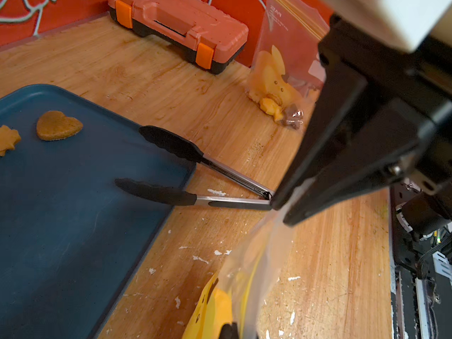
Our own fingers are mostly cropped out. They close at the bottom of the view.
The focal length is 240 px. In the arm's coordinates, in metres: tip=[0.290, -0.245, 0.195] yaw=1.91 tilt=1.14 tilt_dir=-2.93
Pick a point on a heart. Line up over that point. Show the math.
Heart: at (57, 126)
Going straight down, the gripper lands at: (242, 335)
Error right in the picture ≈ -0.217 m
Error up in the picture ≈ 0.255 m
Picture right, in the arm's axes = (cos(yaw), sin(yaw)) = (cos(1.91), sin(1.91)) = (-0.333, 0.943)
Picture up, in the arm's axes = (-sin(yaw), cos(yaw)) = (-0.943, -0.333)
Move = error right * picture right + error up * picture up = -0.217 * (-0.333, 0.943) + 0.255 * (-0.943, -0.333) = (-0.168, -0.290) m
New position = tip + move = (0.290, -0.245) + (-0.168, -0.290) = (0.122, -0.535) m
Length of the move = sqrt((-0.168)^2 + (-0.290)^2) = 0.335 m
Already lined up (within 0.02 m)? 0.335 >= 0.02, so no
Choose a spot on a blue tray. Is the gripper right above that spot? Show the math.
Blue tray: at (12, 282)
Going straight down, the gripper lands at: (242, 335)
Error right in the picture ≈ -0.179 m
Error up in the picture ≈ 0.063 m
Picture right, in the arm's axes = (cos(yaw), sin(yaw)) = (cos(1.91), sin(1.91)) = (-0.333, 0.943)
Picture up, in the arm's axes = (-sin(yaw), cos(yaw)) = (-0.943, -0.333)
Move = error right * picture right + error up * picture up = -0.179 * (-0.333, 0.943) + 0.063 * (-0.943, -0.333) = (0.000, -0.190) m
New position = tip + move = (0.290, -0.245) + (0.000, -0.190) = (0.290, -0.435) m
Length of the move = sqrt(0.000^2 + (-0.190)^2) = 0.190 m
Lined up (within 0.02 m)? 0.190 >= 0.02, so no
